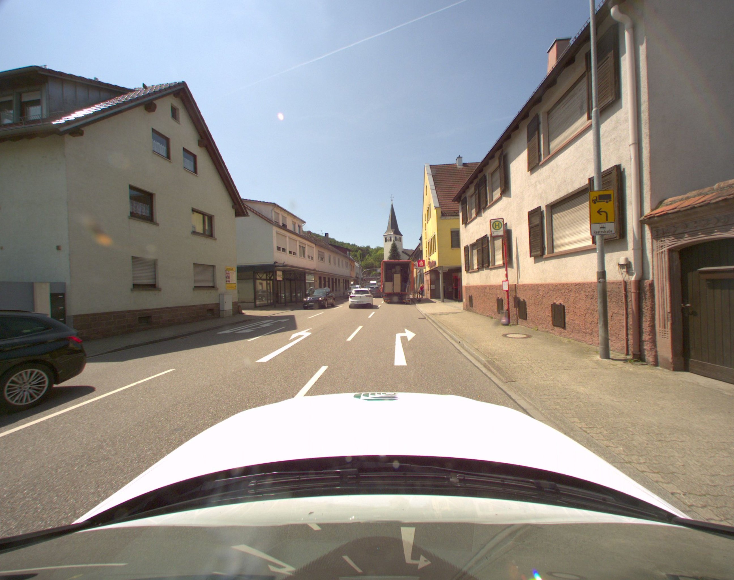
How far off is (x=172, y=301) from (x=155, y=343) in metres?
4.22

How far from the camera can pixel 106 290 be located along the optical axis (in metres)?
10.3

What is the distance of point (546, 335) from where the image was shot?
7256mm

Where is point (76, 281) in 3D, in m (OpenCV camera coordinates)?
(-10.04, -0.25, 9.32)

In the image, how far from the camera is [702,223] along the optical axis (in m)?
3.93

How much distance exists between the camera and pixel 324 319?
538 inches

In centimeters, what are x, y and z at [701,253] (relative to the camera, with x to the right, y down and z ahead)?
(495, -52, 412)

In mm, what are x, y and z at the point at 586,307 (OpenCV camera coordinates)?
(4855, 439, 6220)

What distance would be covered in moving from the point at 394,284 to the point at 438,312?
33.2 ft

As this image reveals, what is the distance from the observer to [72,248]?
364 inches

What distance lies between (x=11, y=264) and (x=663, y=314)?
18.0m

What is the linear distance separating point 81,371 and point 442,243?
22.4 metres

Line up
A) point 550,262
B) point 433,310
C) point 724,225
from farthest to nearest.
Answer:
point 433,310 > point 550,262 > point 724,225

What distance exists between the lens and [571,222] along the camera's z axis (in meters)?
6.98

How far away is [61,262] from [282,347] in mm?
8645

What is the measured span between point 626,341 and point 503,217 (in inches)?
253

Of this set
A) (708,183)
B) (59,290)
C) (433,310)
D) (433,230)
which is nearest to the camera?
(708,183)

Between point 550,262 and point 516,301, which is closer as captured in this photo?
point 550,262

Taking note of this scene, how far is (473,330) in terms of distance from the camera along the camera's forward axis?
8.77 meters

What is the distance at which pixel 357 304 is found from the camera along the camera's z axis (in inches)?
758

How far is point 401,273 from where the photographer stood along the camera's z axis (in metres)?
29.6

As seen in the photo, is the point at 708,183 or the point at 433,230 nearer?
the point at 708,183

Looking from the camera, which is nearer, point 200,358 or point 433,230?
point 200,358
